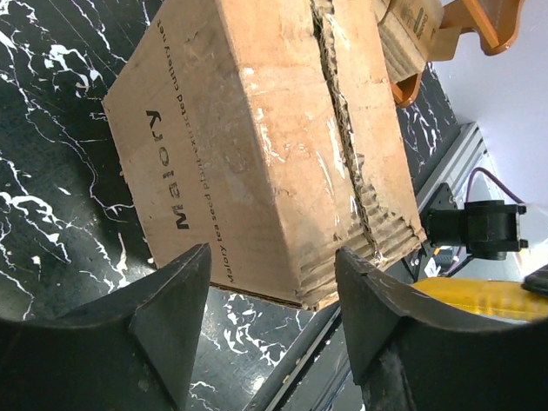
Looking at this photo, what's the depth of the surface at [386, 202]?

18.9 cm.

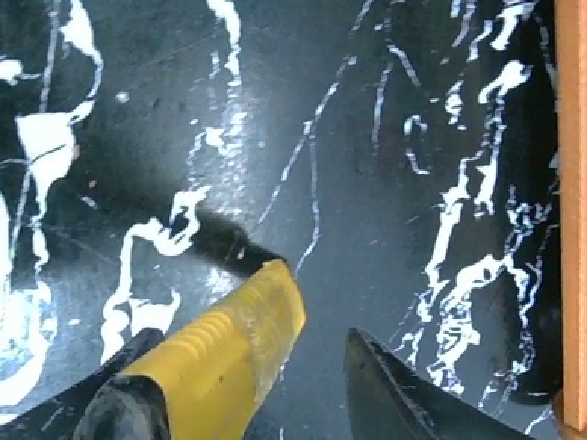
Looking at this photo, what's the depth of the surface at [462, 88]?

21.1 cm.

